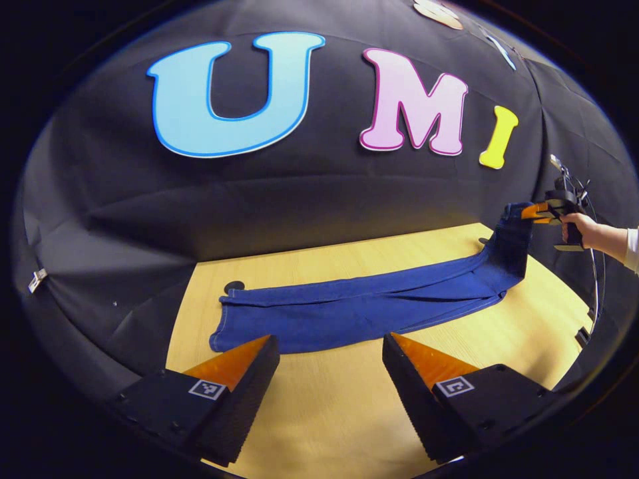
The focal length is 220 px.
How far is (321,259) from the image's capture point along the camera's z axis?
57.8 cm

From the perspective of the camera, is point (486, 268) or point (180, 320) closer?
point (180, 320)

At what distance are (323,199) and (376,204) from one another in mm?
147

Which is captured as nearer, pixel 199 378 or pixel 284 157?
pixel 199 378

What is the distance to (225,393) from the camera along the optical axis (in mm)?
63

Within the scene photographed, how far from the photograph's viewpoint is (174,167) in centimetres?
31.8

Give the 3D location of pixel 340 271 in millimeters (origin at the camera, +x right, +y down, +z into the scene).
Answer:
(53, 93, 530)

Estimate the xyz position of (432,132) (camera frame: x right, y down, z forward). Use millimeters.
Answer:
(258, -287, 385)

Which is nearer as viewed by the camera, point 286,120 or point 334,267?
point 286,120

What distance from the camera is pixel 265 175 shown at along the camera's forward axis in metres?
0.395

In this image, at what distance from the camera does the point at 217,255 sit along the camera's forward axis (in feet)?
1.785

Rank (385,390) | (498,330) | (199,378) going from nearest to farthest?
(199,378)
(385,390)
(498,330)

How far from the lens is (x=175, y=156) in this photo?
11.98 inches

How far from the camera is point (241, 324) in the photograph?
37.4 centimetres

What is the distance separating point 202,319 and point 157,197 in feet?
1.022

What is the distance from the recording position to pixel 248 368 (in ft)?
0.305

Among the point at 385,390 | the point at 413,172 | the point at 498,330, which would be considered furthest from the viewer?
the point at 413,172

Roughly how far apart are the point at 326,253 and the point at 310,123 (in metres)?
0.391

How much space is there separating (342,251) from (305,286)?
17.9cm

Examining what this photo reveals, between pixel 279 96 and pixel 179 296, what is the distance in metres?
0.607

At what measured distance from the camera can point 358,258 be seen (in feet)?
1.891

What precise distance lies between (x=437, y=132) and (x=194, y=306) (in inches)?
29.10

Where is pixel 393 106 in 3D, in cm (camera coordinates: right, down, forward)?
(14.5, -30.6, 33.2)
